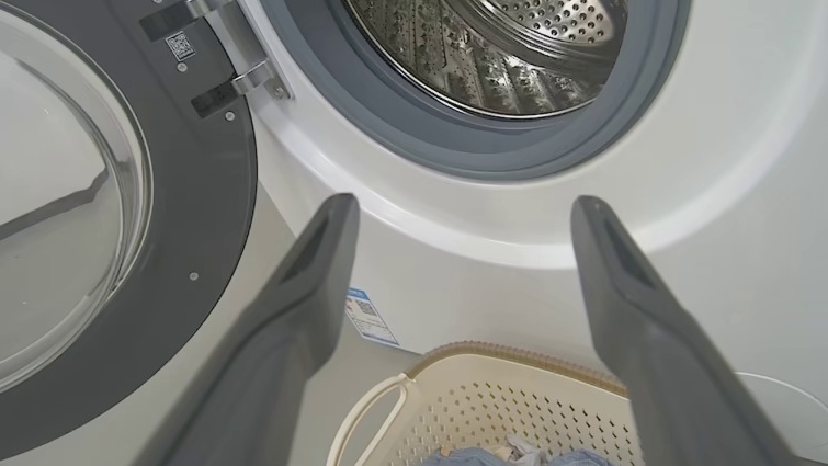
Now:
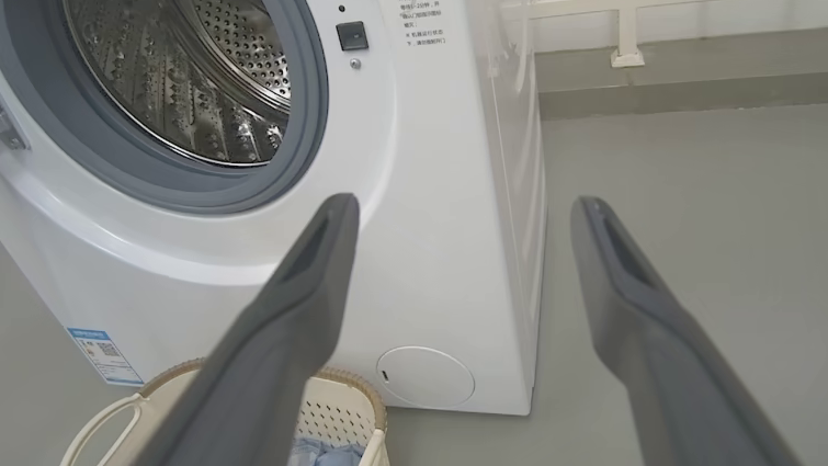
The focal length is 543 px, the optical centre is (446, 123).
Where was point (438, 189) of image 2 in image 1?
out of view
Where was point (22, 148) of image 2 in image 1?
[287, 98]
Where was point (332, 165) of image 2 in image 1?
[669, 120]
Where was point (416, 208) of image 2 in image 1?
[827, 193]
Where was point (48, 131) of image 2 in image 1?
[312, 78]
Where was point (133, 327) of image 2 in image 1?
[396, 292]
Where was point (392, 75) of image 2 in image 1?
out of view
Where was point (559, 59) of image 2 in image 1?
out of view
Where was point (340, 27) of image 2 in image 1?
out of view
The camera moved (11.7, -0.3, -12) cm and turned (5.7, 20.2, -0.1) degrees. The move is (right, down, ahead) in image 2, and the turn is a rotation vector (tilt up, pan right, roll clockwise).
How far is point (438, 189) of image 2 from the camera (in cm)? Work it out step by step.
Match in image 1: out of view, so can't triangulate
Depth by eye ≈ 43.3 cm
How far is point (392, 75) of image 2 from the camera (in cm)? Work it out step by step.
Match in image 1: out of view, so can't triangulate
Depth by eye ≈ 40.9 cm
